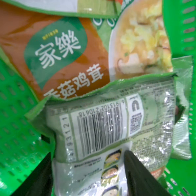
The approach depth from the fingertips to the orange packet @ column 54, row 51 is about 0.012 m.
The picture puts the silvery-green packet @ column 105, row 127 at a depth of 0.072 m.
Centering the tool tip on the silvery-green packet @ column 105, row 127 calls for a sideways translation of 0.010 m right.
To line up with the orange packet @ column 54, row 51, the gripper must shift left.
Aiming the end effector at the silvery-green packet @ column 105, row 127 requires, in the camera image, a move up.
